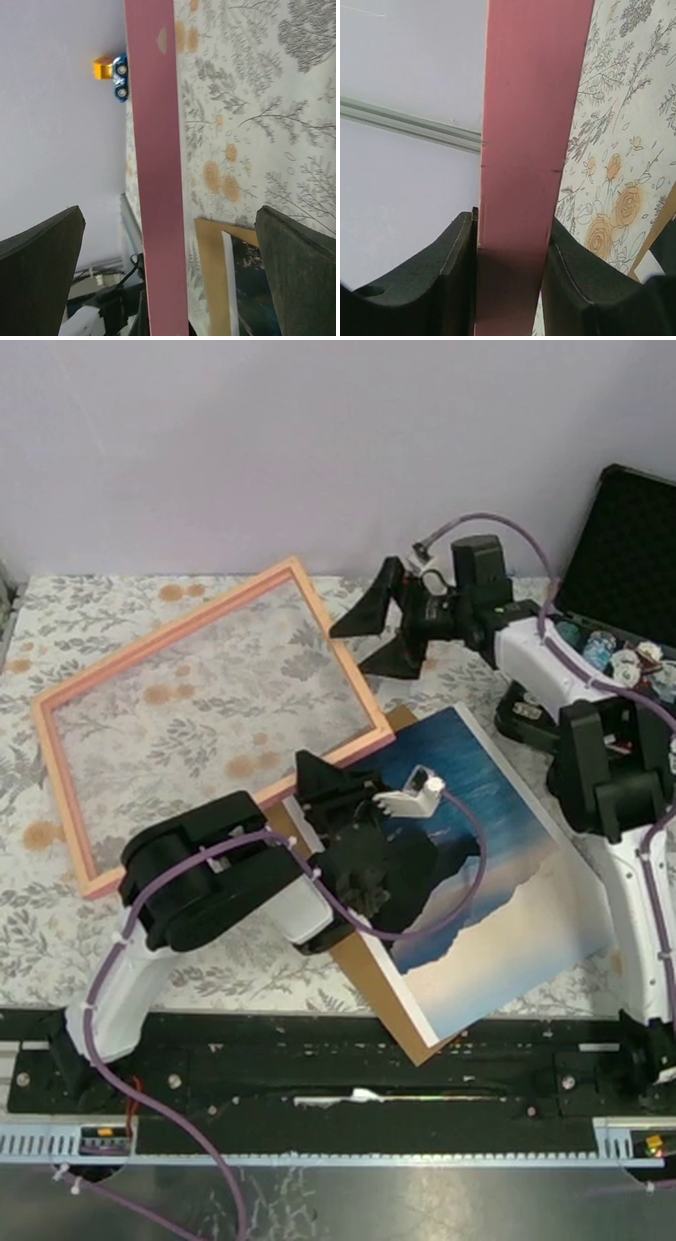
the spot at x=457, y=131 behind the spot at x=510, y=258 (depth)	67.4 cm.
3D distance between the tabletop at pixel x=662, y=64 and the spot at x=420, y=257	21.8 cm.
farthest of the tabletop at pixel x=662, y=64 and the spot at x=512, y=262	The tabletop at pixel x=662, y=64.
